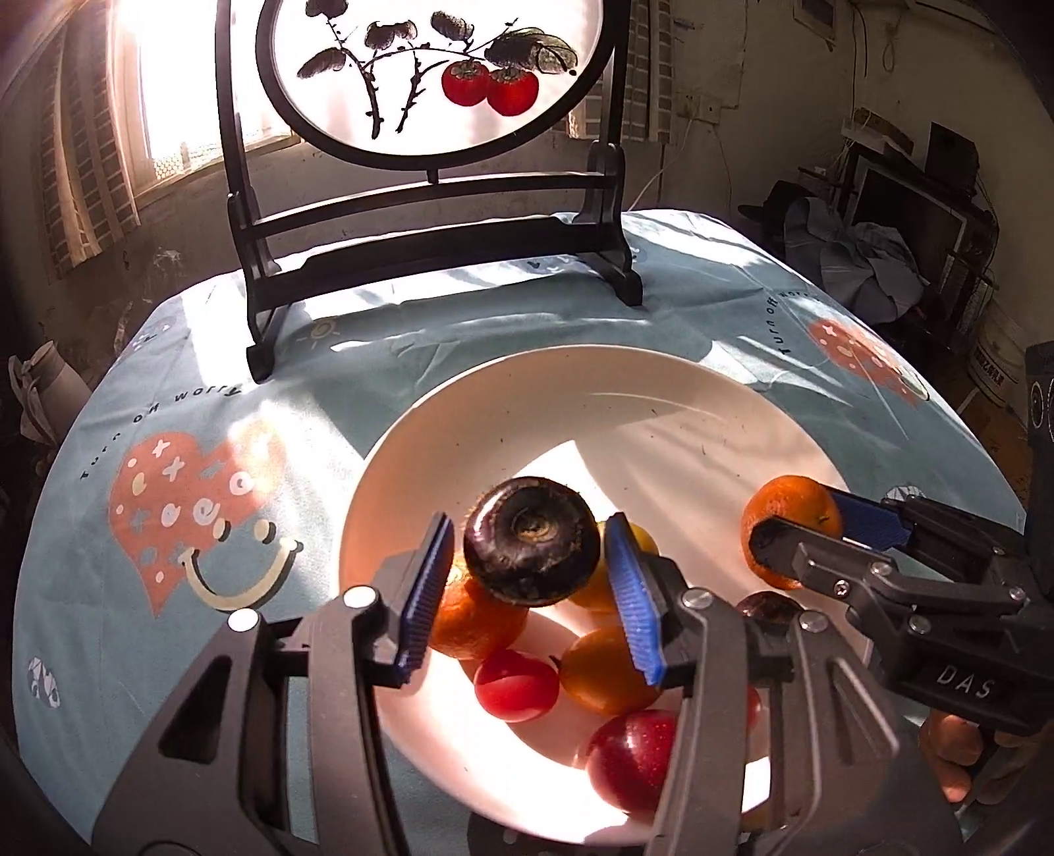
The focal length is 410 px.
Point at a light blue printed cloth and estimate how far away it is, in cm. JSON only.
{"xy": [198, 428], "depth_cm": 22.5}
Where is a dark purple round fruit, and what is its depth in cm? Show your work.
Position in the image: (531, 540)
Edges: (466, 523), (597, 561)
Apparent size = sqrt((597 - 466)^2 + (561 - 523)^2) = 136 px
Real size ≈ 4.1 cm
Distance from the camera = focal length * real size / apparent size = 410 * 4.1 / 136 = 12.4 cm
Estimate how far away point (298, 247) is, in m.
0.789
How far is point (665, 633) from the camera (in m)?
0.072
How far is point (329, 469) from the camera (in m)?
0.216
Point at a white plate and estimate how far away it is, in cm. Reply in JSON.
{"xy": [659, 422], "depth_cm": 24.2}
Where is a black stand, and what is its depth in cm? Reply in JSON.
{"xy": [429, 231], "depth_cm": 33.5}
